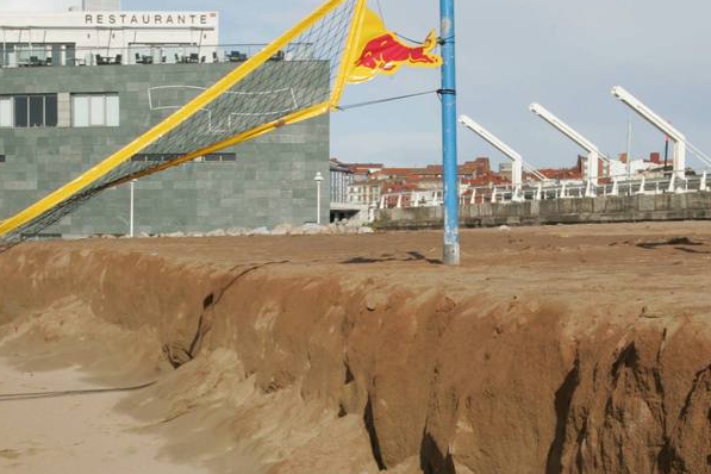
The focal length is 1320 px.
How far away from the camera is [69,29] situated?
56.5m

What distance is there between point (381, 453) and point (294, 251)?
966 centimetres

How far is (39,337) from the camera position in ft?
60.8

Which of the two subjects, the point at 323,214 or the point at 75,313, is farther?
the point at 323,214

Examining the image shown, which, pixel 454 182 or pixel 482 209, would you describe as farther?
pixel 482 209

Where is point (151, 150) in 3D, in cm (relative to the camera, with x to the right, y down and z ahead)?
(-614, -258, 4107)

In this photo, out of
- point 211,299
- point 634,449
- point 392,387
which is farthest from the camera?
point 211,299

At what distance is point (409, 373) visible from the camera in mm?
7819

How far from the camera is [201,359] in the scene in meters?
12.8

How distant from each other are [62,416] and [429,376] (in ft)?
19.7

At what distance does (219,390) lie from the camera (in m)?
11.7

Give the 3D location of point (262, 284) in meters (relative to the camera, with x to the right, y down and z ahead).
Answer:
(-0.85, 0.44, 12.21)

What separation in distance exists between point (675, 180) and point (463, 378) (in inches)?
1136

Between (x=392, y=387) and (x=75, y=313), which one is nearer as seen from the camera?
(x=392, y=387)

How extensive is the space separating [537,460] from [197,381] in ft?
21.9

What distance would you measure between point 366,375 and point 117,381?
6.73 m

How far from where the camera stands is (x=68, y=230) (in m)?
50.4

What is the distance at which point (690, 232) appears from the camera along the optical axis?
51.2 ft

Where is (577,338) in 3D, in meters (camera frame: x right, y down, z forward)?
(1.00, 0.46, 5.88)

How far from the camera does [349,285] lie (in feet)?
32.8

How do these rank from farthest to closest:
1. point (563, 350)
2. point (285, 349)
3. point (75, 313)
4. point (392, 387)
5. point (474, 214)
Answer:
point (474, 214) → point (75, 313) → point (285, 349) → point (392, 387) → point (563, 350)

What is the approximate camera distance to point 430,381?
7.51 m

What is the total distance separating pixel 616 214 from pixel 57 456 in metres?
25.6
